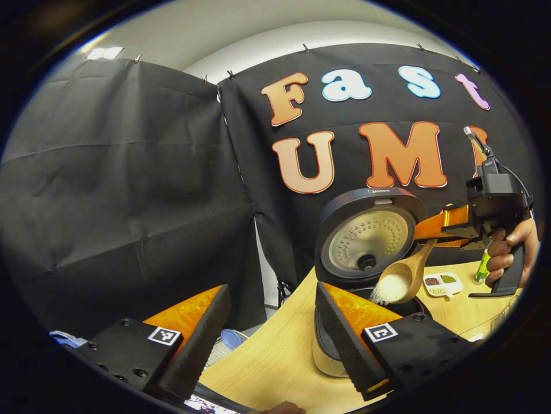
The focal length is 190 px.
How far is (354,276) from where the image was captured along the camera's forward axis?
358 millimetres

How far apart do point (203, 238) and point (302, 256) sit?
0.596m

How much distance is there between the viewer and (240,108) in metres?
0.981

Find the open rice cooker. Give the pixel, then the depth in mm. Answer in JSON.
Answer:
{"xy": [365, 241], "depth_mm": 325}

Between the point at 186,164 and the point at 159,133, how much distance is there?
207mm

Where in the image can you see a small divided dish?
(442, 283)

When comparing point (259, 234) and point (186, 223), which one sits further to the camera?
point (259, 234)

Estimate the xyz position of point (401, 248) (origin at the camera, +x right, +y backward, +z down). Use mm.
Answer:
(268, -313, 97)

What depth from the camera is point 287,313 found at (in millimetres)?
503

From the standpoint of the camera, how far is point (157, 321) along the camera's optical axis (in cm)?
7.1

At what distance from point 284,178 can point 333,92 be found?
56.4 centimetres

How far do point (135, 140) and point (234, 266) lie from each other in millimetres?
834

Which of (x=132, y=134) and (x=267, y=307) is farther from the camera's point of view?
(x=267, y=307)

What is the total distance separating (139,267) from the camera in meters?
0.461

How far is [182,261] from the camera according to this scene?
0.626m

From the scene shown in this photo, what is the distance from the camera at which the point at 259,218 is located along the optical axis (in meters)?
1.088

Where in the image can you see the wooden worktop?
[272, 362]

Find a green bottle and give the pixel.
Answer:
(482, 267)

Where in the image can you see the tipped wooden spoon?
(400, 280)

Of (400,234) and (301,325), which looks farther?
(301,325)

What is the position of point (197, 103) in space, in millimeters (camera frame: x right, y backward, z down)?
(-440, -832, -685)

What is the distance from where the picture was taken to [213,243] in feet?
2.589
